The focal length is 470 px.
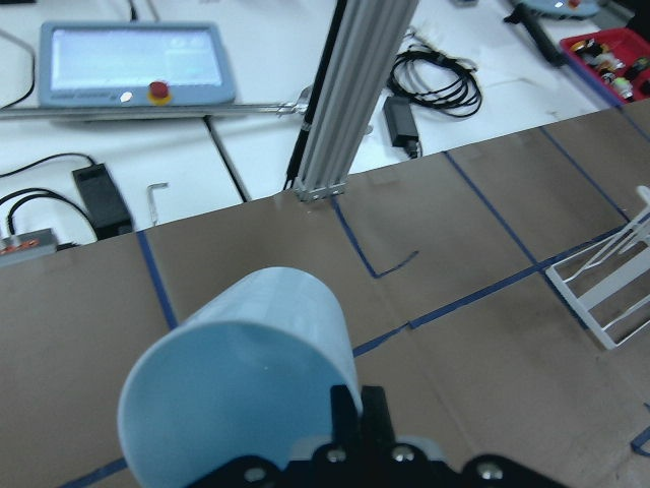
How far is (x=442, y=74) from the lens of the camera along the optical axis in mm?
1029

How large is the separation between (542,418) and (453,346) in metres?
0.127

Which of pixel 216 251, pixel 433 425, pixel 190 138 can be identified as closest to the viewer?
pixel 433 425

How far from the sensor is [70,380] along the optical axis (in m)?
0.453

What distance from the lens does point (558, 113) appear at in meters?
1.061

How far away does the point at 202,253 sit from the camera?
0.563m

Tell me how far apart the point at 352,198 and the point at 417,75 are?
0.479m

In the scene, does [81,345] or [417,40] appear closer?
[81,345]

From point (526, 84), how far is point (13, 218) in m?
1.052

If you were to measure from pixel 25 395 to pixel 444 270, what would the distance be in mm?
493

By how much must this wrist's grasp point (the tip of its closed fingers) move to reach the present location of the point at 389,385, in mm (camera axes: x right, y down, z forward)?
(56, 98, 364)

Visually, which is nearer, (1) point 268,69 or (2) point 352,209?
(2) point 352,209

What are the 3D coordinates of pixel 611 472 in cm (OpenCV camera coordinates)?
(32.0, 25.5, 52.7)

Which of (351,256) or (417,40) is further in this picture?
(417,40)

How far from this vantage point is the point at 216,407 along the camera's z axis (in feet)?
0.598

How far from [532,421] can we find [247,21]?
0.892 m

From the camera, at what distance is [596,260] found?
712 millimetres

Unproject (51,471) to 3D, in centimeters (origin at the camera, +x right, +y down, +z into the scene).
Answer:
(-24.1, 19.6, 40.8)

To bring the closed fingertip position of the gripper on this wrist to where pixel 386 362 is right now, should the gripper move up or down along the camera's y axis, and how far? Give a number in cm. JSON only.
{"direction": "down", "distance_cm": 7.6}

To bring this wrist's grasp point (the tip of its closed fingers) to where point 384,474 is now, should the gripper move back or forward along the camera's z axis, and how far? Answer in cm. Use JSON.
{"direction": "back", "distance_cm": 5.3}

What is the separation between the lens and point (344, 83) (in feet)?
1.588

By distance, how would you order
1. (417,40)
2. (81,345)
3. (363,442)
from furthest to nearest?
(417,40) → (81,345) → (363,442)

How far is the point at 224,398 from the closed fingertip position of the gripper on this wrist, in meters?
0.060

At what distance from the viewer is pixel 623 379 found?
1.979 feet

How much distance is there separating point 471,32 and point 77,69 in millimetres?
902

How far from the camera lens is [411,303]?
59.3cm

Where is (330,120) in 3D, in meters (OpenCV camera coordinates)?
(0.003, -0.139, 0.521)
